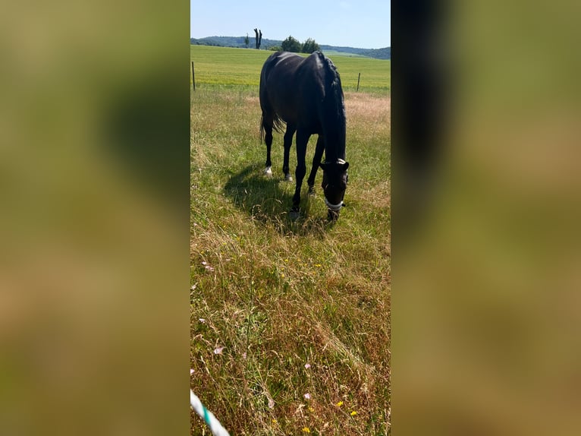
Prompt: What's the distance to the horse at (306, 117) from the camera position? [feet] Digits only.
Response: 15.4

